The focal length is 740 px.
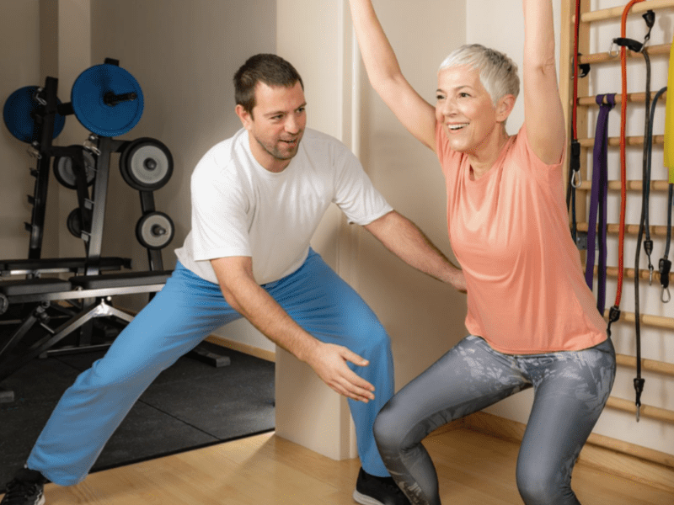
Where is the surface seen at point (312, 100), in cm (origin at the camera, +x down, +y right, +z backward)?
(-54, -8, -265)

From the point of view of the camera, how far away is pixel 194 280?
2.24 metres

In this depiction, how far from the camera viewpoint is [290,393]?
110 inches

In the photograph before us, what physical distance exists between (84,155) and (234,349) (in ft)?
5.13

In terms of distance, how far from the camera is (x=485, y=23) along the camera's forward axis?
2.83 meters

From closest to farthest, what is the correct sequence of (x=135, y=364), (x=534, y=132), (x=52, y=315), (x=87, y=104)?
(x=534, y=132) → (x=135, y=364) → (x=87, y=104) → (x=52, y=315)

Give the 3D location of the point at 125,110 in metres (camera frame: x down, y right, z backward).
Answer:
(-0.88, -1.30, -4.67)

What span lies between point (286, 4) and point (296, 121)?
86cm

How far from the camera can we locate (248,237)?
6.92 feet

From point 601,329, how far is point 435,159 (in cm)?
142

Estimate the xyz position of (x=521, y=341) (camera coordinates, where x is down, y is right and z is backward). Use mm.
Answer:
(195, 405, -1591)

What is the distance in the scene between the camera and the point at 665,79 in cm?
228

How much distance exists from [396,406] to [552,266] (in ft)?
1.54

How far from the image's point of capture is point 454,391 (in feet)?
5.35

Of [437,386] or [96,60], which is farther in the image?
[96,60]

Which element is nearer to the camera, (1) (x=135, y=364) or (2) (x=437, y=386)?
(2) (x=437, y=386)

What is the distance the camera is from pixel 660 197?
232 centimetres

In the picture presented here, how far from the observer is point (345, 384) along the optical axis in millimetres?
1572

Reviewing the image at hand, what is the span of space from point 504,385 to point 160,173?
132 inches

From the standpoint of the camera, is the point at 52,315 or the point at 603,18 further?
the point at 52,315

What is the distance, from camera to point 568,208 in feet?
8.11

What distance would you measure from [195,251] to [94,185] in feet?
9.36

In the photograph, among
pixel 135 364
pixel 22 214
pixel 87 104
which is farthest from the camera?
pixel 22 214
